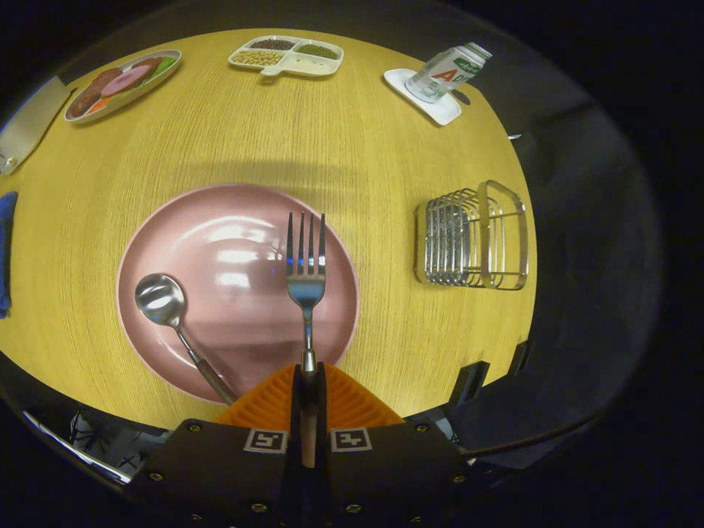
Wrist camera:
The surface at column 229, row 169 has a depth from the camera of 7.3 inches.
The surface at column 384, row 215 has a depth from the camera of 9.8 inches.
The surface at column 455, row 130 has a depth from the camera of 12.5 inches.
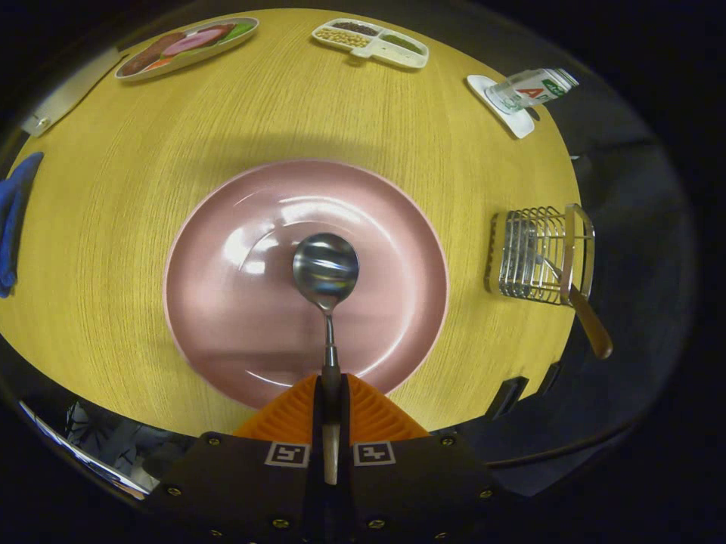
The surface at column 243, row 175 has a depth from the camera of 4.9 inches.
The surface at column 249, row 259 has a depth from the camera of 6.0 inches.
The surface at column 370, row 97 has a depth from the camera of 7.4 inches.
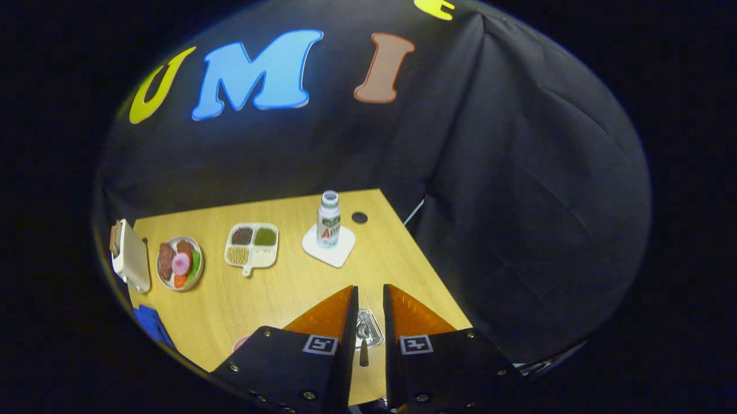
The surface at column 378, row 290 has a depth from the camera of 18.2 inches.
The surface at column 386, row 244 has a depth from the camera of 24.0 inches.
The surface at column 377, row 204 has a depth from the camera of 30.7 inches.
